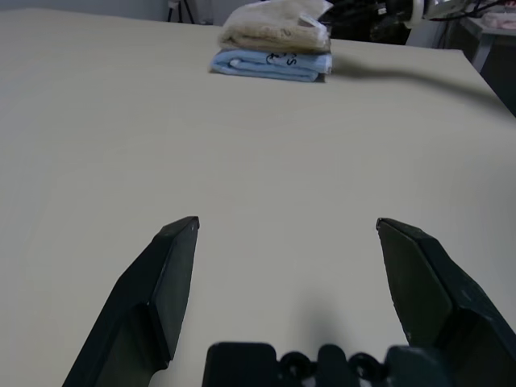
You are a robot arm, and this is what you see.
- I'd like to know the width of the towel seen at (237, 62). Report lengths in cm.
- 3.5 cm
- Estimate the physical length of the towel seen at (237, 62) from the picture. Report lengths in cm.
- 18.7 cm
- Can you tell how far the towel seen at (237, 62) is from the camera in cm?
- 49.4 cm
